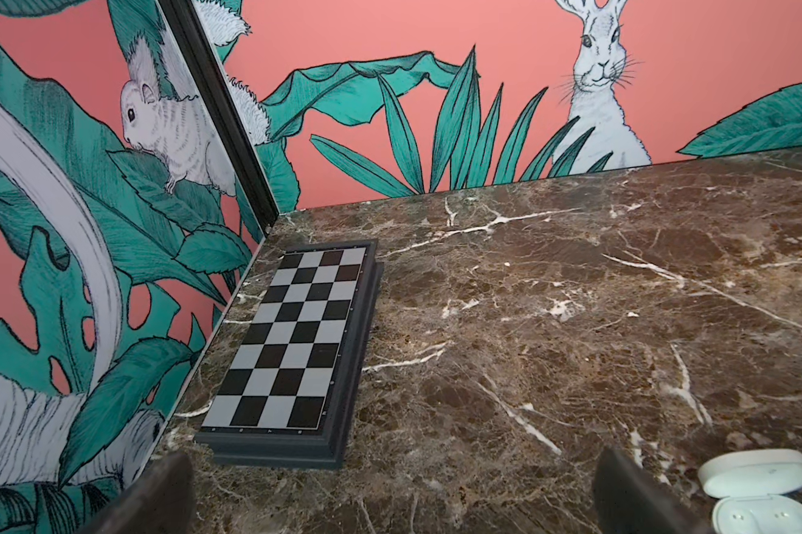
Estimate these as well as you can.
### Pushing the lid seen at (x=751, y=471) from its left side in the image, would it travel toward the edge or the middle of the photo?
the edge

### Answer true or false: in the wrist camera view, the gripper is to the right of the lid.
false

